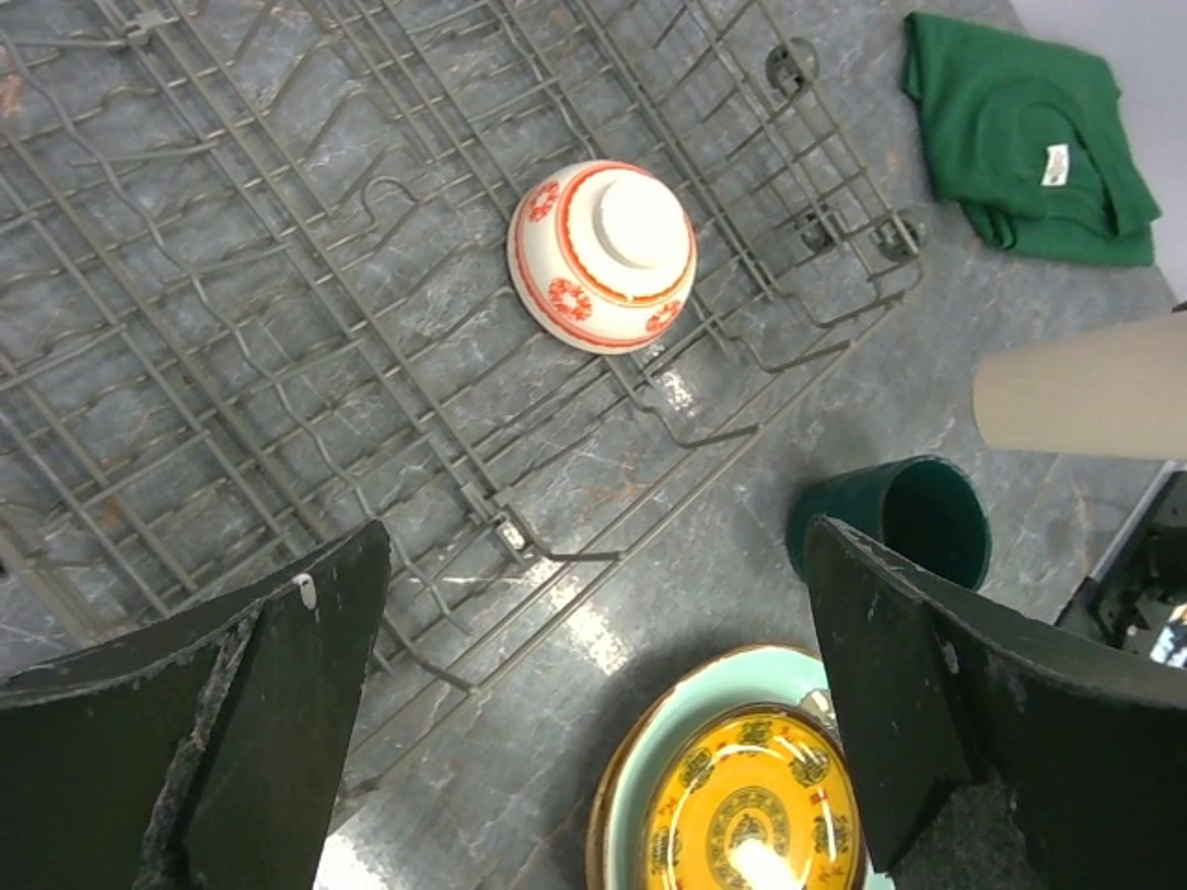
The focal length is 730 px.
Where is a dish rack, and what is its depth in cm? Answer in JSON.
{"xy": [273, 343], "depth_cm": 35.8}
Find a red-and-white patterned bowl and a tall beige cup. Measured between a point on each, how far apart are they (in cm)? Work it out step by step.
Red-and-white patterned bowl: pixel (603, 241), depth ~ 37.5 cm
Tall beige cup: pixel (1102, 390), depth ~ 39.2 cm
Difference across the image ~ 28.2 cm
Depth difference = 39.2 - 37.5 = 1.7 cm
Total distance = sqrt(difference across the image**2 + depth difference**2) = sqrt(28.2**2 + 1.7**2) = 28.3 cm
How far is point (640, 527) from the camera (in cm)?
42.7
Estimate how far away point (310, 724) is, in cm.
11.0
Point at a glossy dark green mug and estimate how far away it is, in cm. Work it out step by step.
Location: (917, 505)
Opposite edges: (790, 512), (988, 525)
Apparent size = sqrt((988 - 790)**2 + (525 - 512)**2) = 198 px
Real size ~ 11.6 cm
Distance from the camera = focal length * real size / apparent size = 730 * 11.6 / 198 = 42.8 cm
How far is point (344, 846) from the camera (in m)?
0.335
